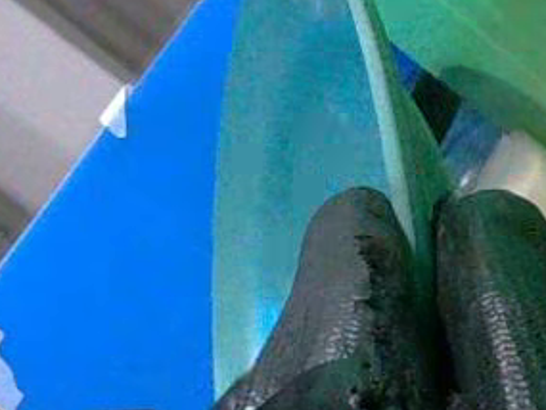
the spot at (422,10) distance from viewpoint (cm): 39.6
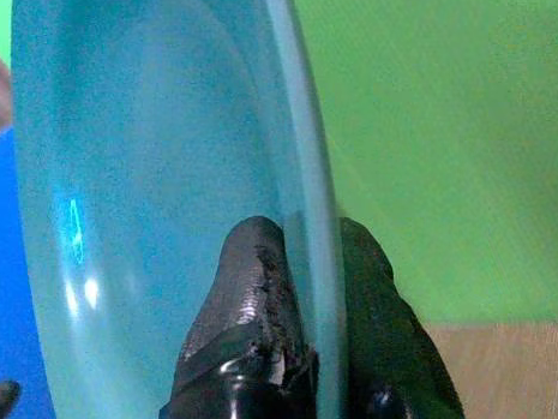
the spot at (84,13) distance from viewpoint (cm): 15.6
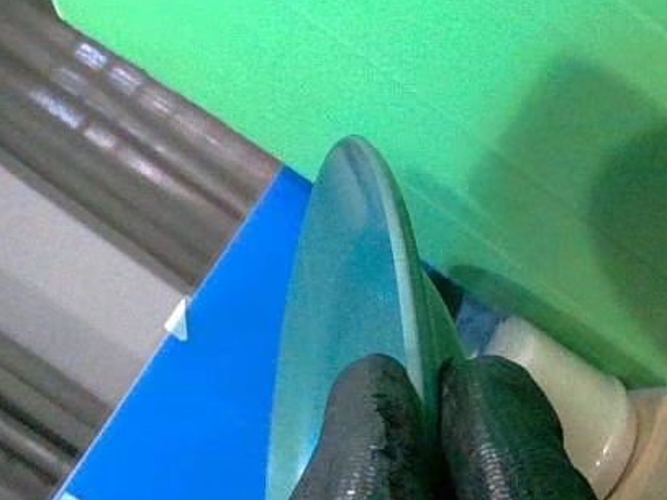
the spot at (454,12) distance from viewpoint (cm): 25.1
